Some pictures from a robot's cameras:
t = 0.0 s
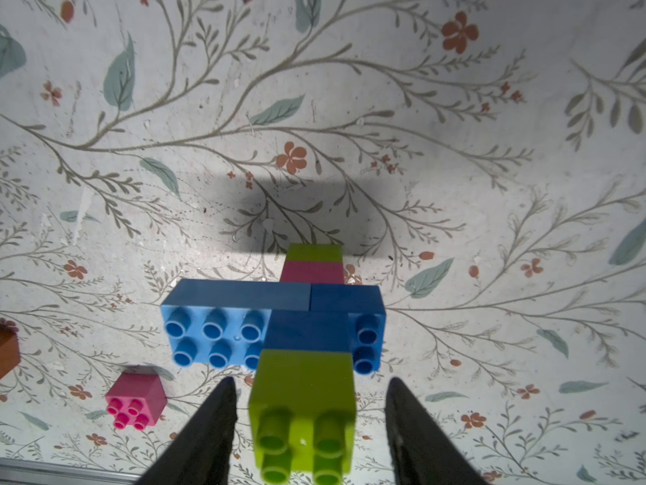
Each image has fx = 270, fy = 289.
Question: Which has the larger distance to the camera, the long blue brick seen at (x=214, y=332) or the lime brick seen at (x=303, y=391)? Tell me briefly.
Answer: The long blue brick, I'd say.

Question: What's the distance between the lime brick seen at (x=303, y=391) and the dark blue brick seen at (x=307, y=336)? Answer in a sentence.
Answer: I'd say 20 millimetres.

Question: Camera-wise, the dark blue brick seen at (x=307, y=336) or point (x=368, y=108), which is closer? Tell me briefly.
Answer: Going with the dark blue brick seen at (x=307, y=336).

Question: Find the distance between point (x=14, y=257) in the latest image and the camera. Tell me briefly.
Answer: Looks like 173 millimetres.

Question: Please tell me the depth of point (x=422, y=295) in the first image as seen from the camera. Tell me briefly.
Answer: 177 millimetres, roughly.

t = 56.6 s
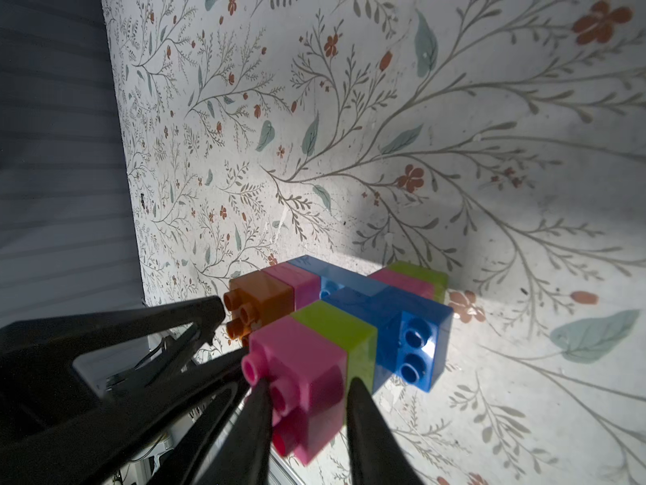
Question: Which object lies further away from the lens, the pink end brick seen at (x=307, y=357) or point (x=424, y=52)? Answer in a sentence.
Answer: Point (x=424, y=52) is farther.

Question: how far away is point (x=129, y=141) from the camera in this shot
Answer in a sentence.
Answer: It's about 559 millimetres away.

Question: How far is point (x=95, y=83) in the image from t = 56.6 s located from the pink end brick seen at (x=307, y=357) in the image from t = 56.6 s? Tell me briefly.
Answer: roughly 775 millimetres

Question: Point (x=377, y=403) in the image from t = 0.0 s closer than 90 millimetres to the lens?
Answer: no

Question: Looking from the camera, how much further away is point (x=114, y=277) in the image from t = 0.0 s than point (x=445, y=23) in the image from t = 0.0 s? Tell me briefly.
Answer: Just about 60 millimetres.

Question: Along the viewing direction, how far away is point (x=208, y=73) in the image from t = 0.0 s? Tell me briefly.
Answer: Close to 127 millimetres.

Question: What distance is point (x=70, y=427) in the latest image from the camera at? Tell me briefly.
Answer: Roughly 72 millimetres from the viewpoint.

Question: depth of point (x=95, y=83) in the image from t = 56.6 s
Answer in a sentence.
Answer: Its depth is about 568 millimetres.

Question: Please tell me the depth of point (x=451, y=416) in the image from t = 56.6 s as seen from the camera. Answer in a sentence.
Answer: That's 176 millimetres.

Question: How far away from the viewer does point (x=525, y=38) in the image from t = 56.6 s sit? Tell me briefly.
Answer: Maybe 122 millimetres.

